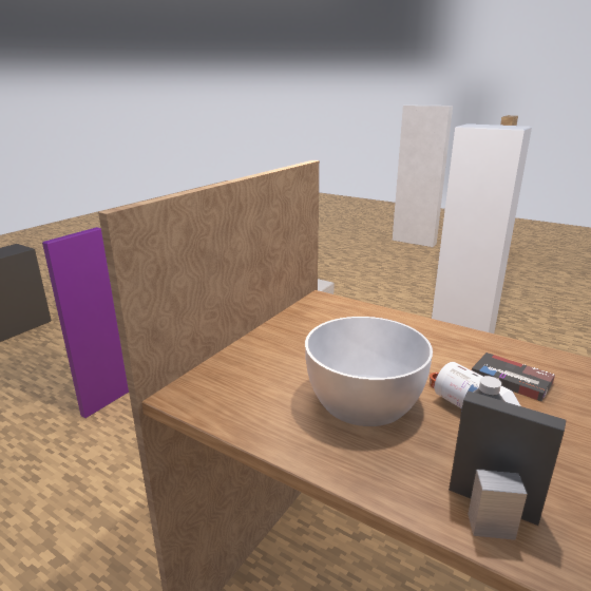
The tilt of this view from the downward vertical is 66°.
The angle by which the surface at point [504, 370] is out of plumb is 90°.
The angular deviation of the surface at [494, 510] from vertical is 0°.
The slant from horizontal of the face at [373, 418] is 65°.
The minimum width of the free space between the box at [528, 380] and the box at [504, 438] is 28 centimetres.
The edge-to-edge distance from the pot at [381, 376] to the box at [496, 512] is 18 centimetres.
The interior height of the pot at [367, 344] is 12 centimetres.
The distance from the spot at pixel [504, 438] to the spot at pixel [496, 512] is 9 centimetres.
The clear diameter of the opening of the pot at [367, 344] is 22 centimetres.
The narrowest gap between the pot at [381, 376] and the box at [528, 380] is 14 centimetres.
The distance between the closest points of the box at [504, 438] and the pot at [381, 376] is 12 centimetres.
